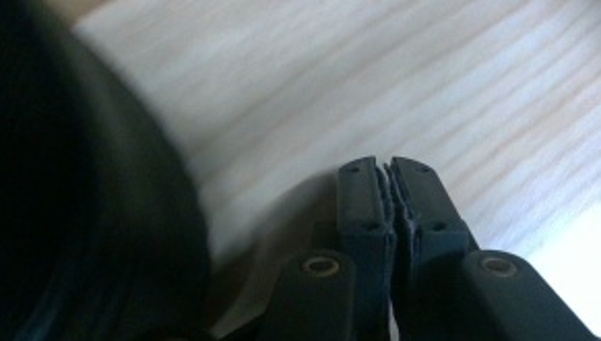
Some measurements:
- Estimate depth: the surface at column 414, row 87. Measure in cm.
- ~12cm
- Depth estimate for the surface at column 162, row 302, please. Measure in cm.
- ~9cm
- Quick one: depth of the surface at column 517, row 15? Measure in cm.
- ~12cm
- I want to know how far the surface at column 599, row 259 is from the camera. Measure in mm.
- ~104mm
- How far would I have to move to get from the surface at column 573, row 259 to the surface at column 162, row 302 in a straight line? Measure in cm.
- ~10cm
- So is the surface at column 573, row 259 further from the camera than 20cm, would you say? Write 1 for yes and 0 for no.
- 0
